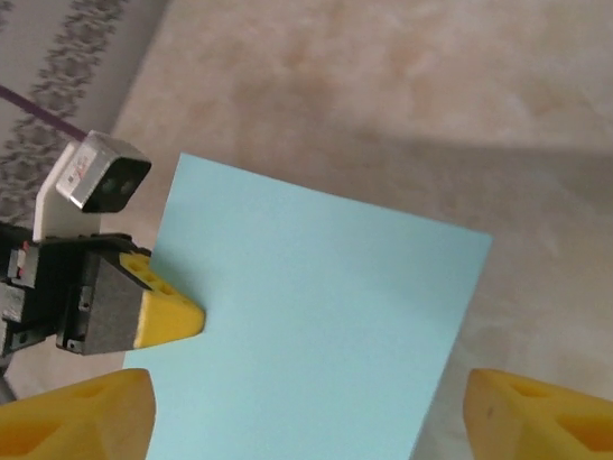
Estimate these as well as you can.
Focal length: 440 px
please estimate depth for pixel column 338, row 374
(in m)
0.21m from the camera.
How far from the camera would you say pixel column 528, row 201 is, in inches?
Somewhere near 10in.
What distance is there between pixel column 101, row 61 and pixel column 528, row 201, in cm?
It comes to 71cm.
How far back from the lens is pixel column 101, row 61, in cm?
Maybe 72cm.
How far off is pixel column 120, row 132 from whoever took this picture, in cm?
About 66cm from the camera.
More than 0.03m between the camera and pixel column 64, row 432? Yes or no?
Yes.
